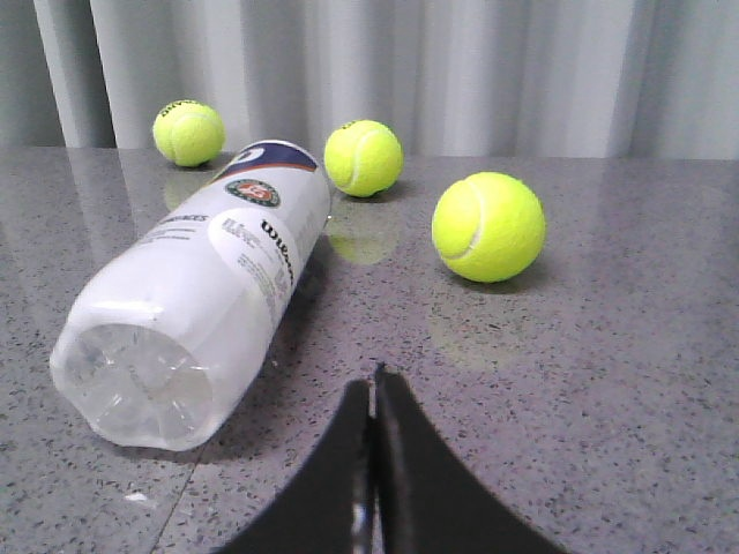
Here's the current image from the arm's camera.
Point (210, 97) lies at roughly 65.8 cm from the camera.
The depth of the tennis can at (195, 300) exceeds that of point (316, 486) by 12.9 cm.
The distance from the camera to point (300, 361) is 27.7 cm.
